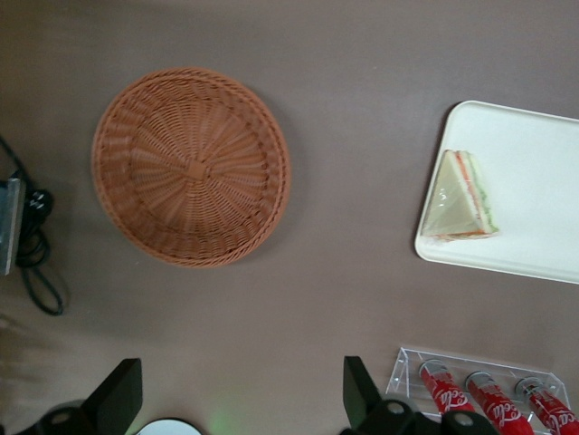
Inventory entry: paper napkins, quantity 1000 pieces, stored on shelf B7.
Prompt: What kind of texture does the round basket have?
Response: It has a woven wicker texture.

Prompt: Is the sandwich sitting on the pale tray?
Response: Yes, it is.

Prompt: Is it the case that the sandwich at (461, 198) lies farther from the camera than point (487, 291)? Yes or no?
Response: no

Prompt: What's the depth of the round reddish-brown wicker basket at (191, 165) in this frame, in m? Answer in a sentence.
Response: I'd say 0.550 m.

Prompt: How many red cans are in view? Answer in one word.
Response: Three

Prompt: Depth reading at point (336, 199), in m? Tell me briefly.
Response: Roughly 0.580 m.

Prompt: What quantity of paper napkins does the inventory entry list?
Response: The entry lists 1000 pieces of paper napkins.

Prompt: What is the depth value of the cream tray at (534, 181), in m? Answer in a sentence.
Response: Its depth is about 0.575 m.

